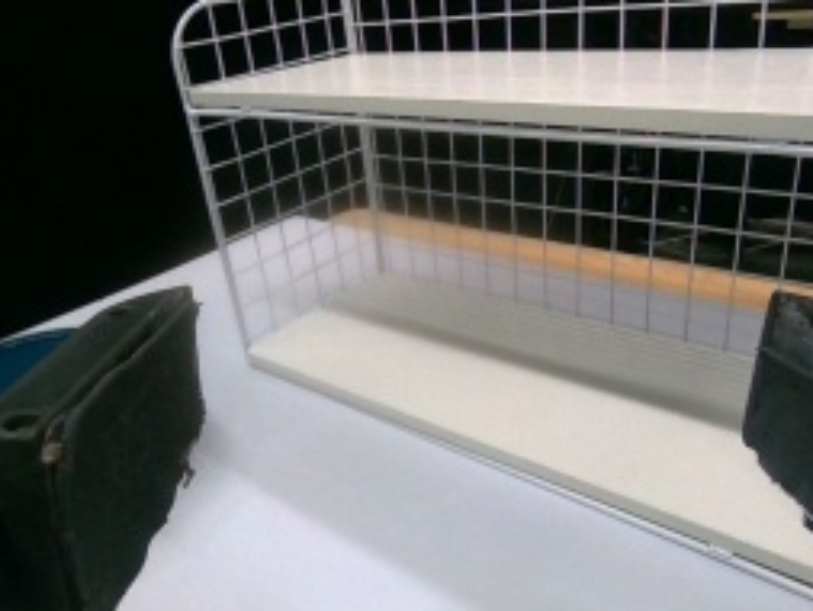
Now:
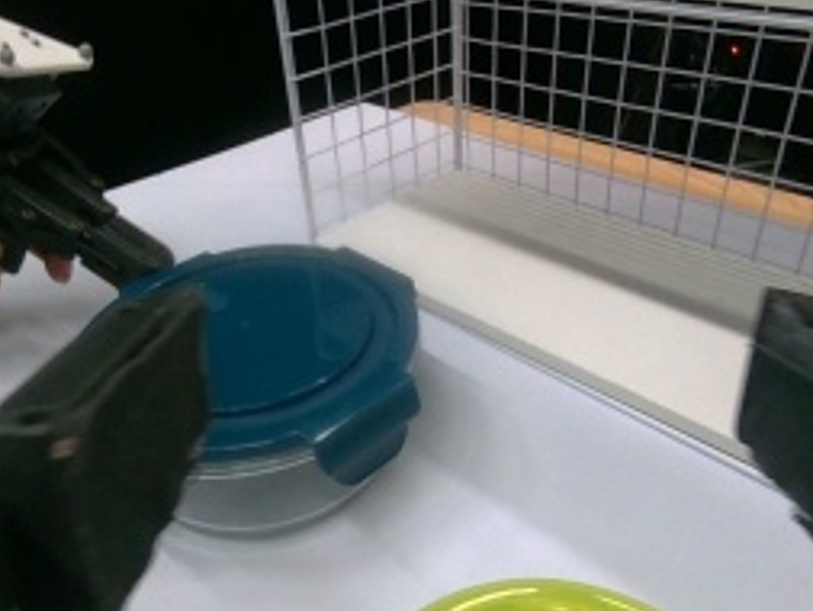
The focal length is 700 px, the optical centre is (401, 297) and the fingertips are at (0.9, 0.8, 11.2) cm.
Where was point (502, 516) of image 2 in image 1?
[426, 590]
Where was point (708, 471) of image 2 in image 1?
[635, 538]
